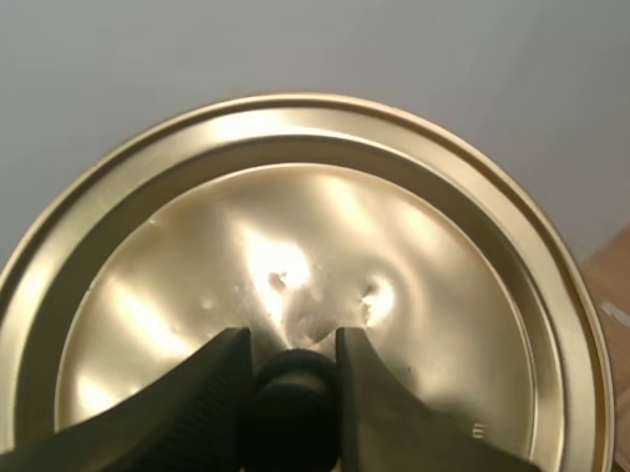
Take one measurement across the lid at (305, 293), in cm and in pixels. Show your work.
Physical size ≈ 16.1 cm
Opposite edges: (7, 265), (596, 322)
Size in pixels = √((596 − 7)² + (322 − 265)²) = 592 px
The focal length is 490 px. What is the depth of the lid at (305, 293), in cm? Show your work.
Depth = focal length × physical size ÷ size in pixels = 490 × 16.1 ÷ 592 = 13.3 cm
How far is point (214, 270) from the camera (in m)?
0.142
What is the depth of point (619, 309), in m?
0.558
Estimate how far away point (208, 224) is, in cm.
14.4
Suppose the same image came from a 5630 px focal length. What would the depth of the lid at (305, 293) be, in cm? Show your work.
Depth = focal length × physical size ÷ size in pixels = 5630 × 16.1 ÷ 592 = 153.1 cm
